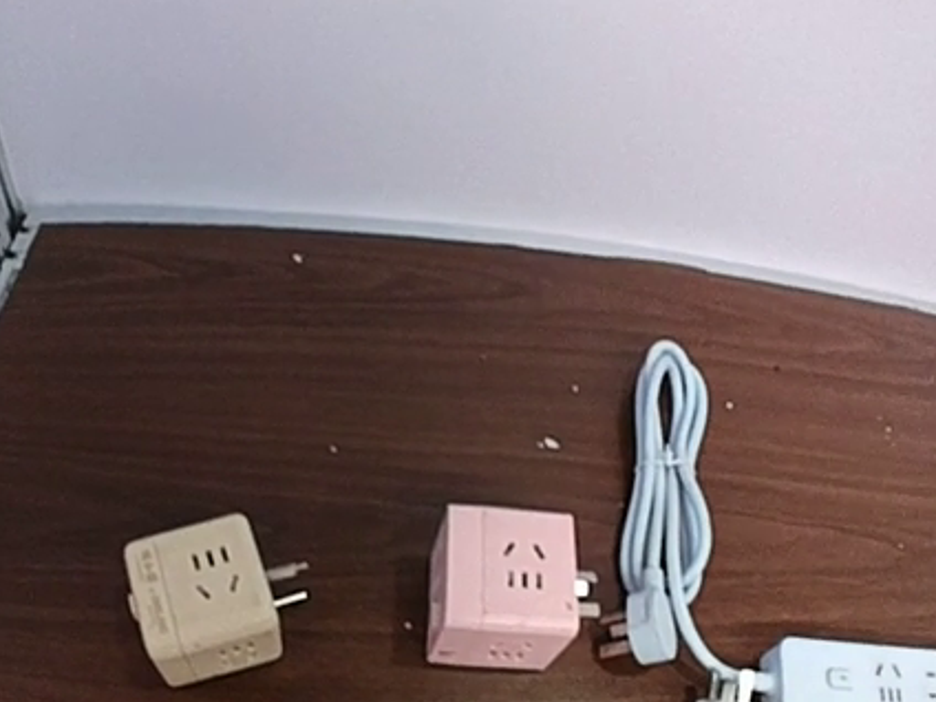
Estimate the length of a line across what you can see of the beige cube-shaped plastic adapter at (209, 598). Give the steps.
True span ~ 5.7 cm
Endpoints: (138, 618), (268, 583)
Span in the image = sqrt((268 - 138)**2 + (618 - 583)**2) = 135 px
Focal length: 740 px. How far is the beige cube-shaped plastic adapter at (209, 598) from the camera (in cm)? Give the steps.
Depth = focal length * true span / span in the image = 740 * 5.7 / 135 = 31.2 cm
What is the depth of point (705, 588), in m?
0.381
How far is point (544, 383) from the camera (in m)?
0.454
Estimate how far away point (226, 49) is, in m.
0.436
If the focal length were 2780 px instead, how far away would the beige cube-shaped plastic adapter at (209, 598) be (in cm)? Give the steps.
Depth = focal length * true span / span in the image = 2780 * 5.7 / 135 = 117.4 cm
